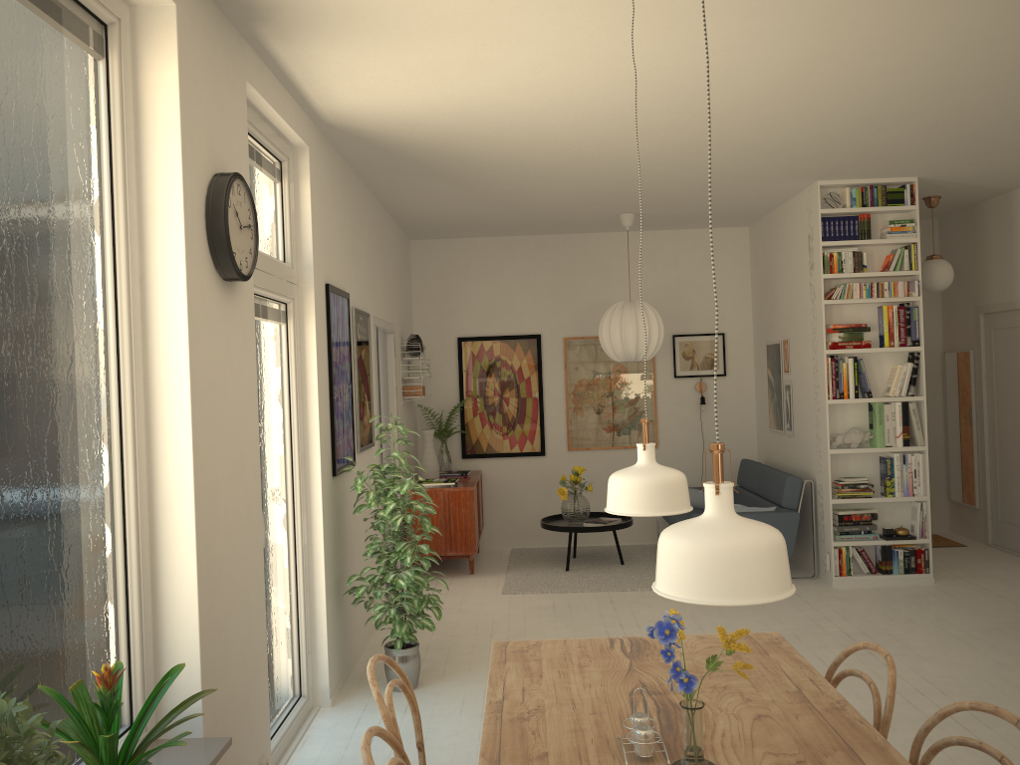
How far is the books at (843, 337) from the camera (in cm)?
641.4
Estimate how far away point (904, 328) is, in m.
6.383
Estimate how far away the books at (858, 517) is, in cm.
640.4
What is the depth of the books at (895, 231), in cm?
640.9
